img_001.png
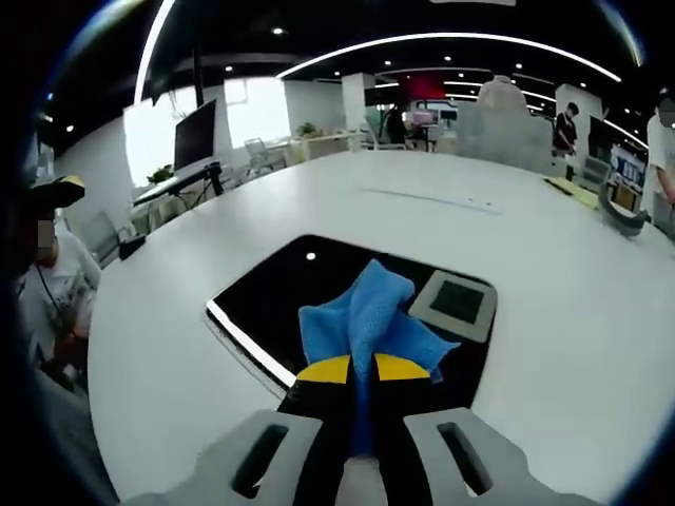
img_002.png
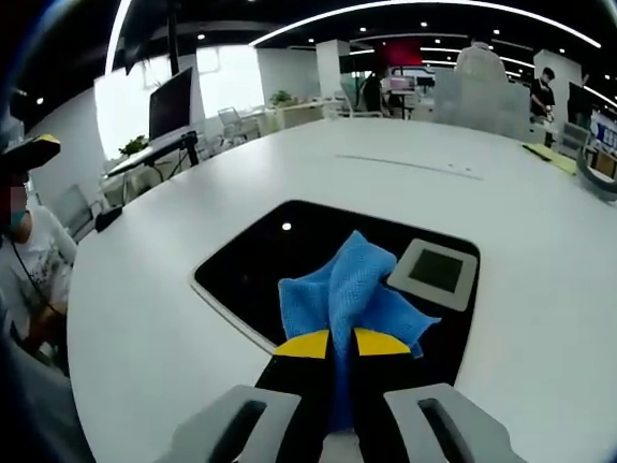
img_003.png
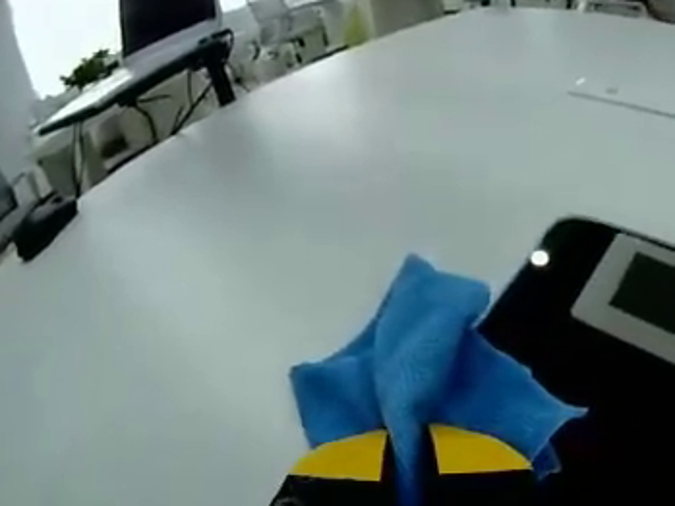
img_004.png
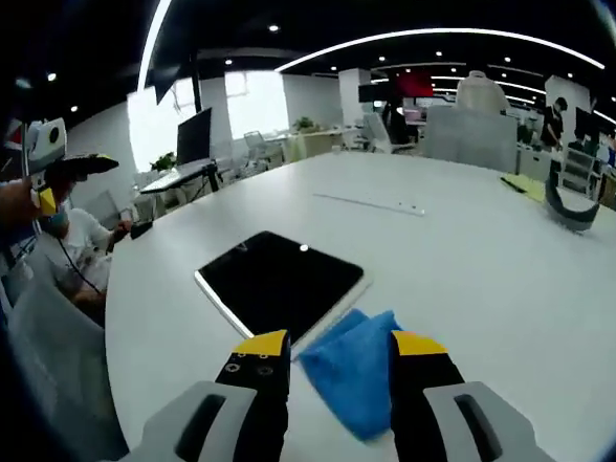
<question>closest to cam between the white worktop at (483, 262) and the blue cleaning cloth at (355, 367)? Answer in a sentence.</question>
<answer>Between the blue cleaning cloth at (355, 367) and the white worktop at (483, 262), the nearer to the camera turns out to be the blue cleaning cloth.</answer>
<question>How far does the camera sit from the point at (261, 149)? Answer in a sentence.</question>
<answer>As far as I can tell, the point at (261, 149) is 3.982 m from the camera.</answer>
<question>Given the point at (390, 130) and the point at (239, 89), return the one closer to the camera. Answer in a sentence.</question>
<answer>Between the point at (390, 130) and the point at (239, 89), the one that comes first in depth is the point at (390, 130).</answer>
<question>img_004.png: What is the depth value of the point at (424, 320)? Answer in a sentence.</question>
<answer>The point at (424, 320) appears at a camera distance of 0.190 m.</answer>
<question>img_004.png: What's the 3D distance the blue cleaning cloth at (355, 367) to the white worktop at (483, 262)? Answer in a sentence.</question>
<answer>The segment joining the blue cleaning cloth at (355, 367) and the white worktop at (483, 262) has a length of 0.237 m.</answer>
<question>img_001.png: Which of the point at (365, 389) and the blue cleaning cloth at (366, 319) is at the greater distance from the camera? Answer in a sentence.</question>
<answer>Looking at the point at (365, 389) and the blue cleaning cloth at (366, 319), the one further back is the blue cleaning cloth at (366, 319).</answer>
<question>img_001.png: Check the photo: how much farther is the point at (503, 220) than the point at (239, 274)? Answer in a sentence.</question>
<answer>The additional distance from the camera to the point at (503, 220), beyond the point at (239, 274), is 0.052 m.</answer>
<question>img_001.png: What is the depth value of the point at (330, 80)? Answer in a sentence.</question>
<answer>The camera's distance to the point at (330, 80) comes out to 4.881 m.</answer>
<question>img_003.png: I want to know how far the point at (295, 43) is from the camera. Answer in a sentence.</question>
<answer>The image puts the point at (295, 43) at a depth of 3.625 m.</answer>
